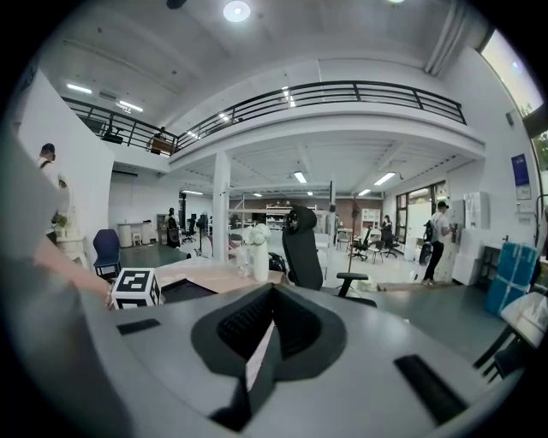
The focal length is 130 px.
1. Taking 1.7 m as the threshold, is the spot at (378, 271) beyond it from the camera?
yes
